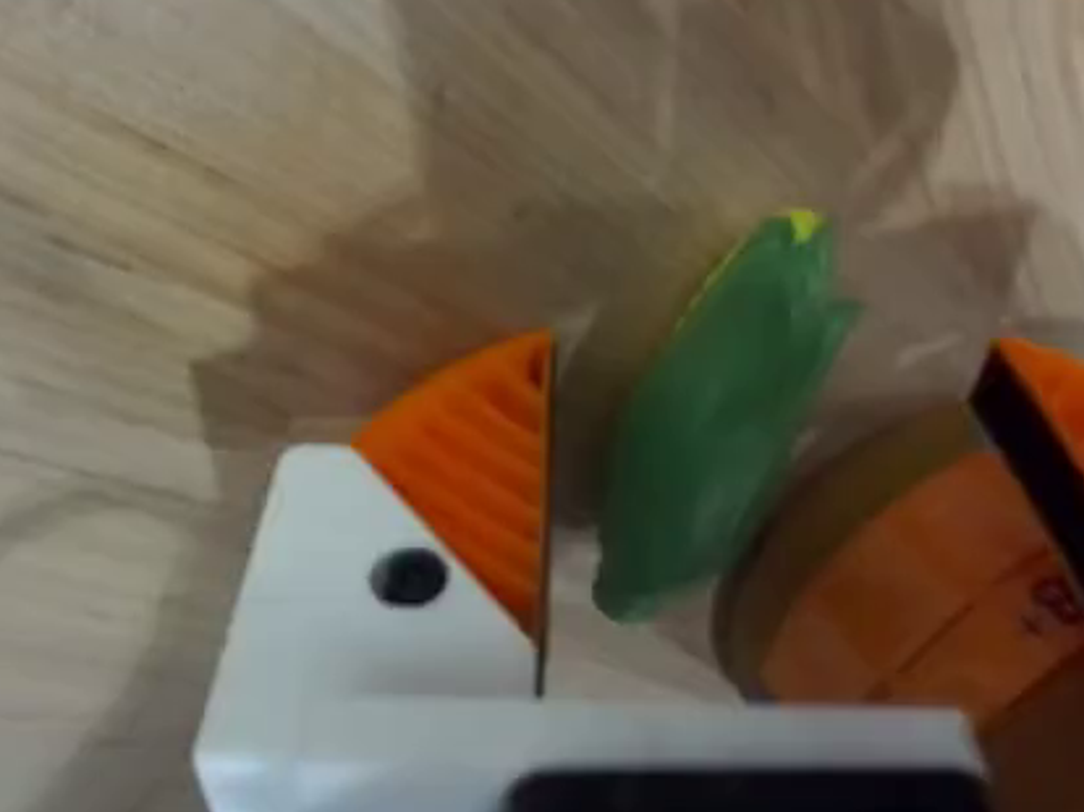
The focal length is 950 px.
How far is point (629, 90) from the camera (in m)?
0.17
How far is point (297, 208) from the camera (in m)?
0.16
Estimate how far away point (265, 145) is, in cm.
15.1
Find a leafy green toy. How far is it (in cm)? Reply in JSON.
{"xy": [723, 396], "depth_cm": 19.9}
